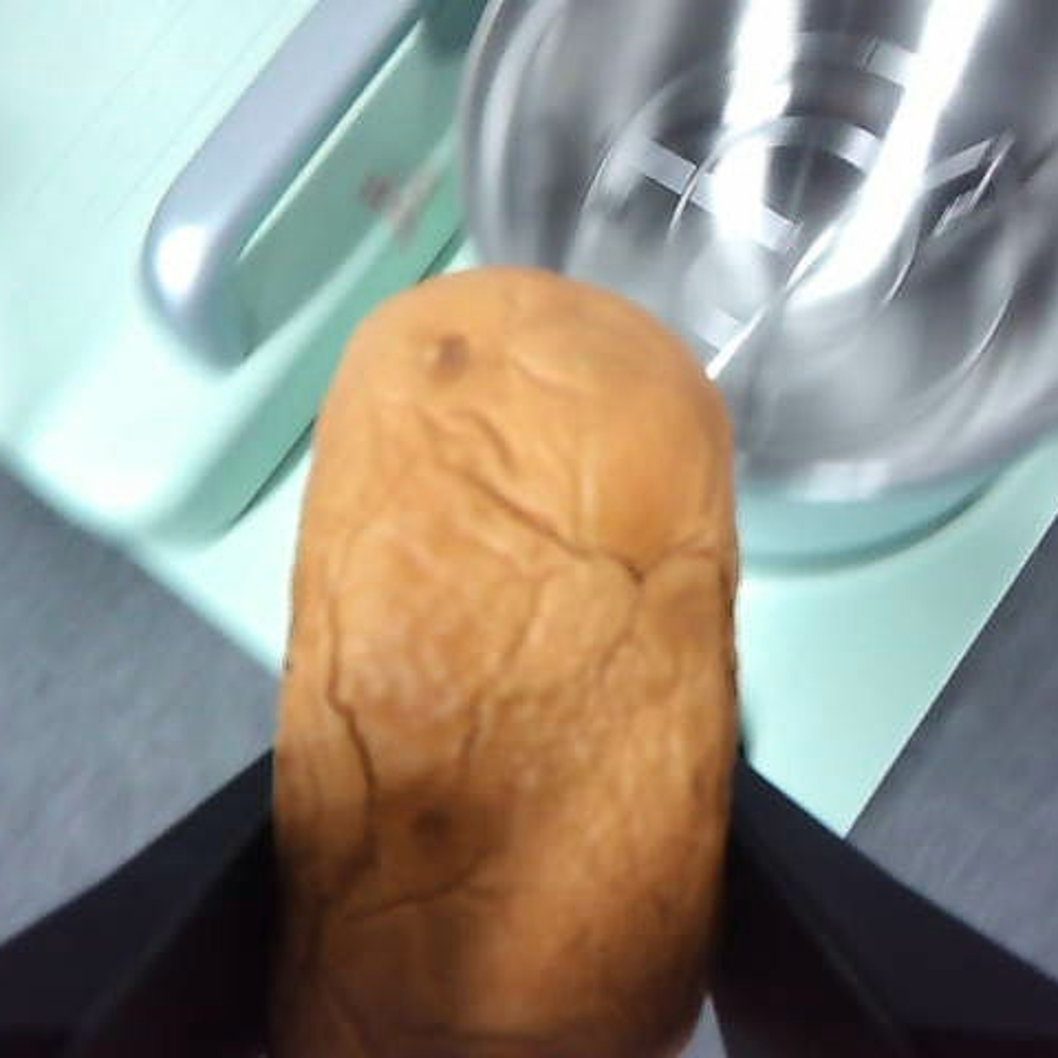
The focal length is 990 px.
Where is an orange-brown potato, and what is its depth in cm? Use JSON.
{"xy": [510, 717], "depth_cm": 8.4}
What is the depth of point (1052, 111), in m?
0.23
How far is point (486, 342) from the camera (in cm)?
9.7
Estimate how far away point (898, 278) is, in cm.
24.7
